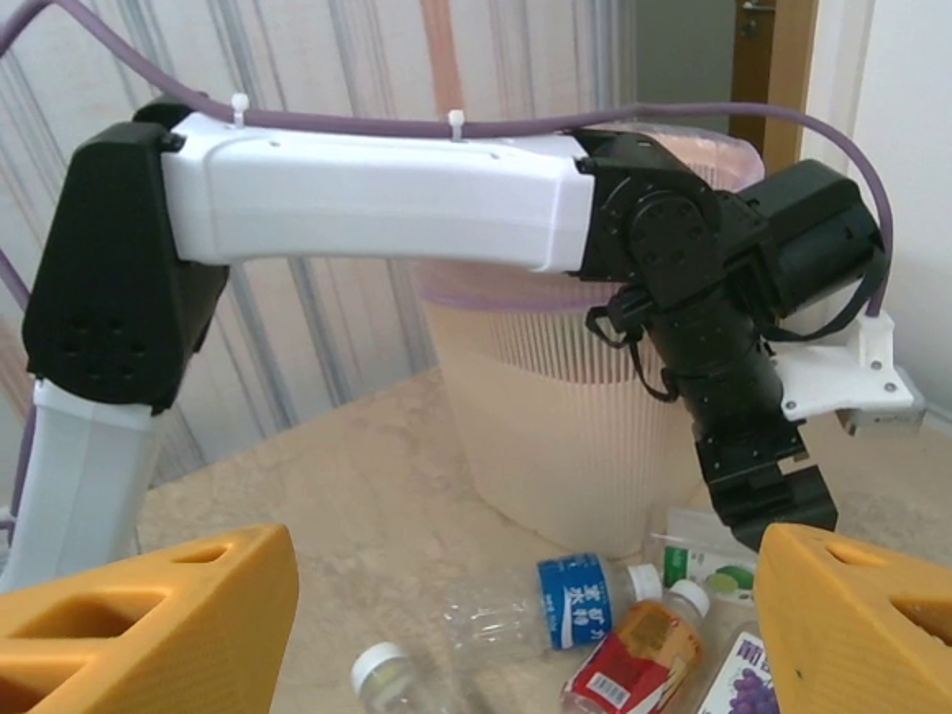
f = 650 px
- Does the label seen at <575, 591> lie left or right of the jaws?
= right
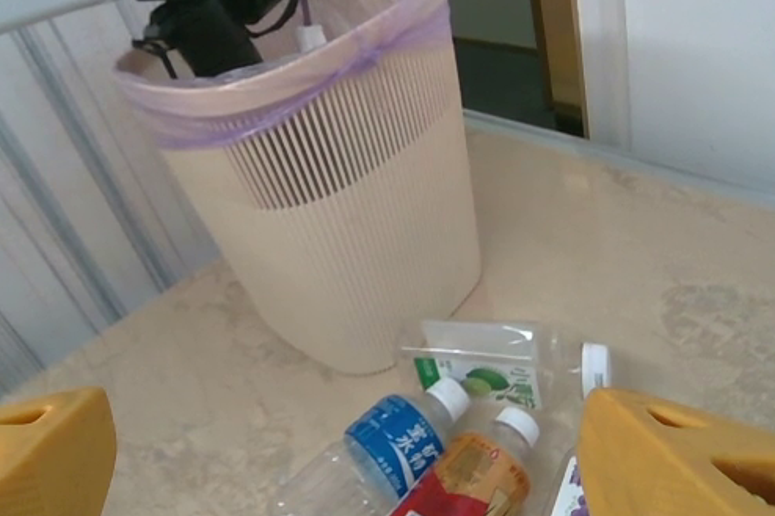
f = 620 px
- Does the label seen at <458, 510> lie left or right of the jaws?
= right
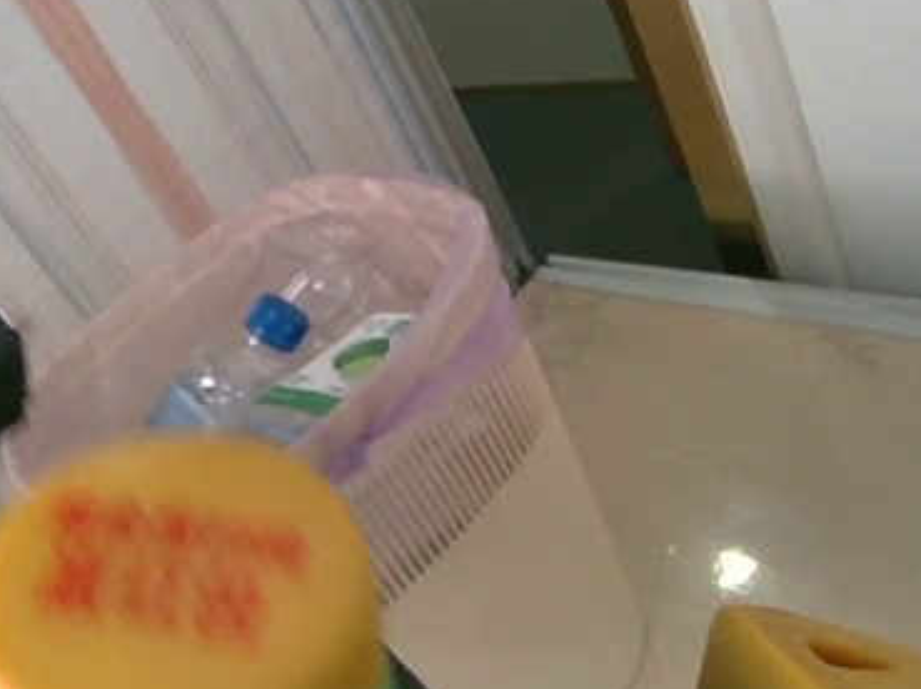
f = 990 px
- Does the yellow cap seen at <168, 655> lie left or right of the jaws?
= left
